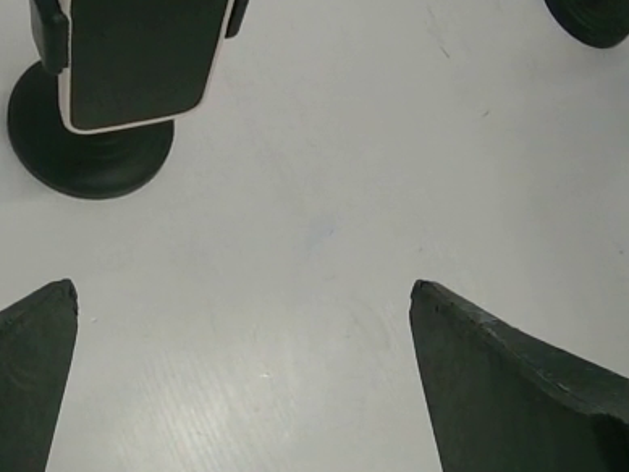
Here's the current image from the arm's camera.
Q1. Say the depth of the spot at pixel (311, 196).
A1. Somewhere near 48.6 cm.

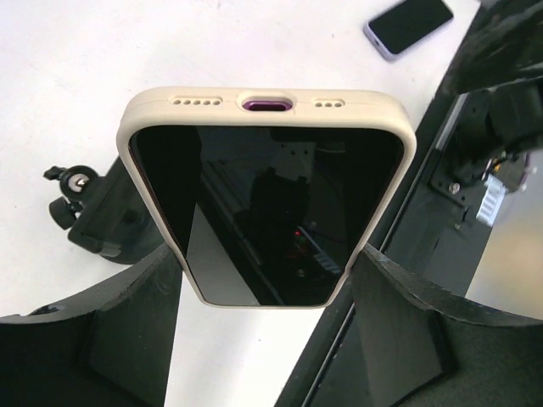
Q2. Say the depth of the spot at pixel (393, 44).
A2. Somewhere near 50.6 cm.

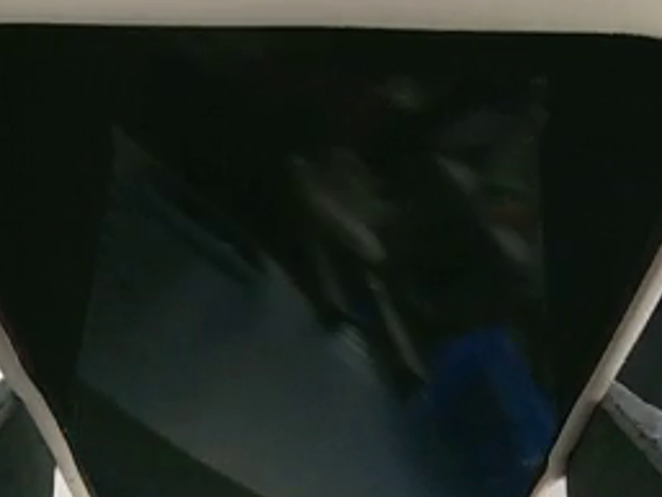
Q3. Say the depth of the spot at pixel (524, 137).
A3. Somewhere near 8.6 cm.

